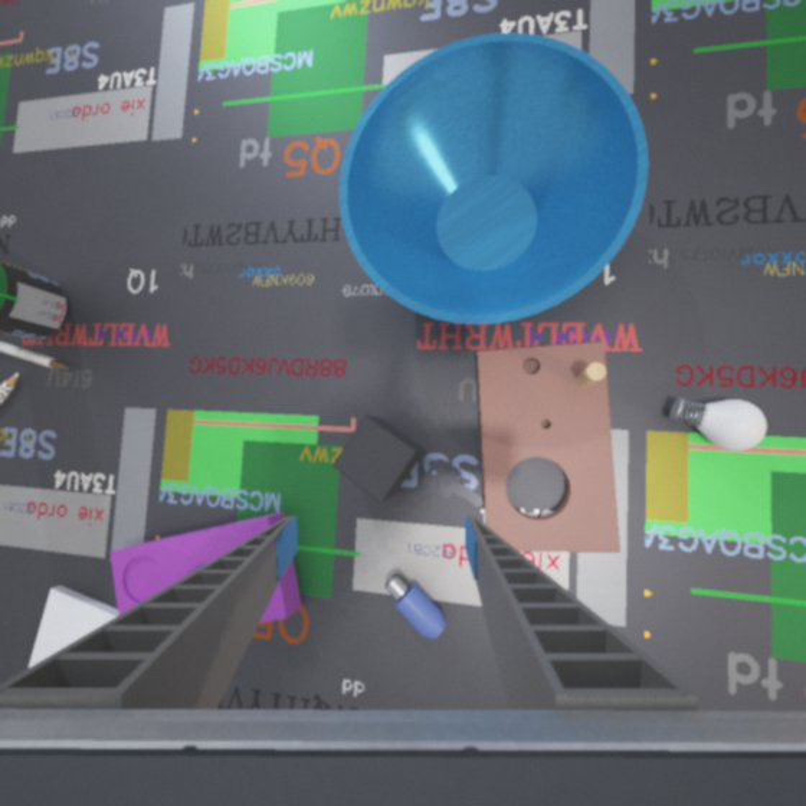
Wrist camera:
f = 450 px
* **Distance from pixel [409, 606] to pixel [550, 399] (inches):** 6
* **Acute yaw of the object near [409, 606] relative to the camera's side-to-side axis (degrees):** 44
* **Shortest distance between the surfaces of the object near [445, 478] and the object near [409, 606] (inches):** 2
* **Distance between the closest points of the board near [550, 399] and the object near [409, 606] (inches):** 2
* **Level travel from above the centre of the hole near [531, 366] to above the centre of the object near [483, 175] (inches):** 4
